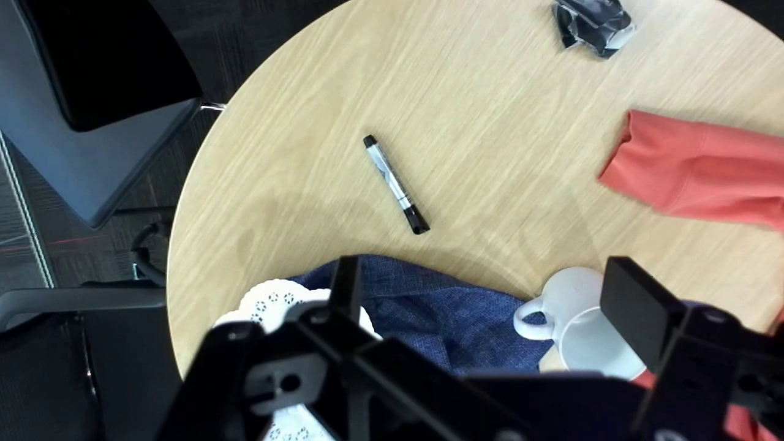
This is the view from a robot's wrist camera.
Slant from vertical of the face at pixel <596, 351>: 46 deg
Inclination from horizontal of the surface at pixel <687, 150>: 6 deg
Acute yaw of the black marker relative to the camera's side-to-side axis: 58 deg
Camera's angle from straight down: 16 deg
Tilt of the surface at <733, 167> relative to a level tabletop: 39 deg
